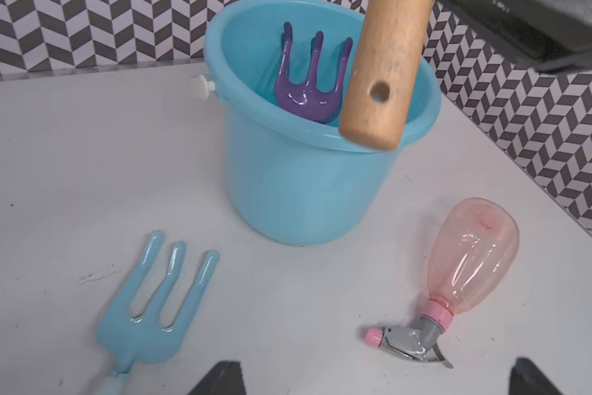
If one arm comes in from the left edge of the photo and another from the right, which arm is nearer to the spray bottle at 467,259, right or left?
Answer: Right
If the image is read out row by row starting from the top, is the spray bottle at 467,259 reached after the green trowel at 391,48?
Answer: Yes
